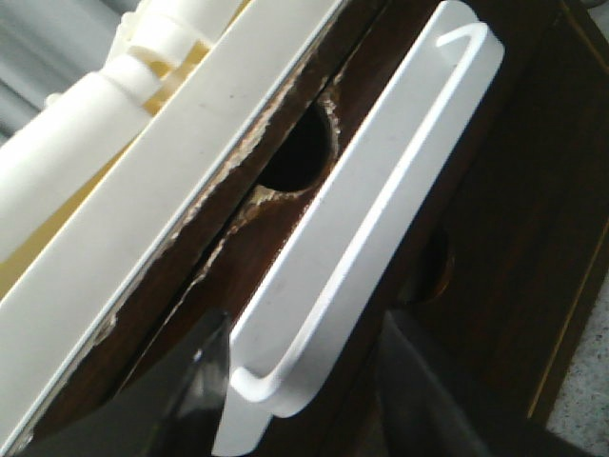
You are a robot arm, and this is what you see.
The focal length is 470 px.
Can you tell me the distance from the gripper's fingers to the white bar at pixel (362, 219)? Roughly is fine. 0.07m
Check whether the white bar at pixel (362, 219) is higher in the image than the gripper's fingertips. yes
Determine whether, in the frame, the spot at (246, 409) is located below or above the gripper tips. below
